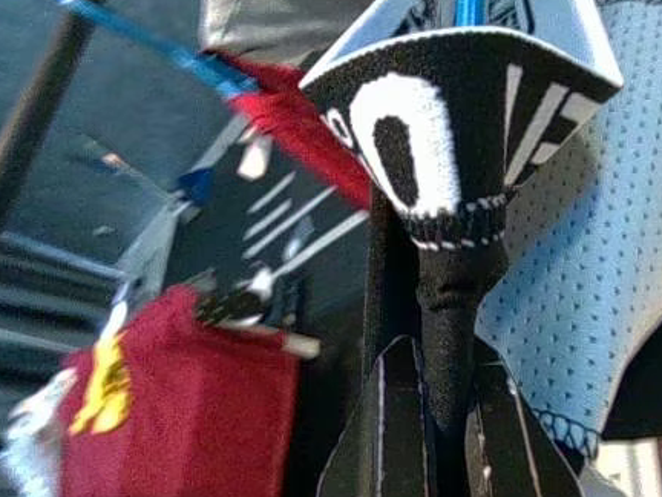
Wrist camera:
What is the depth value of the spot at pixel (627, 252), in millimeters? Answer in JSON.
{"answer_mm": 126}
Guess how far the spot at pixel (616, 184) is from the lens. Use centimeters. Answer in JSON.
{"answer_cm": 13.0}
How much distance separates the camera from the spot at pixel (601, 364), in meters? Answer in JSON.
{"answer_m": 0.110}
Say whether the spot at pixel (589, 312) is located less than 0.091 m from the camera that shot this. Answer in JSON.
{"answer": false}
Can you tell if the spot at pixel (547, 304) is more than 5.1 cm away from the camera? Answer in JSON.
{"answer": true}
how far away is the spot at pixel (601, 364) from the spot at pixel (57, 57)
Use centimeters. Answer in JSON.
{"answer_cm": 35.0}
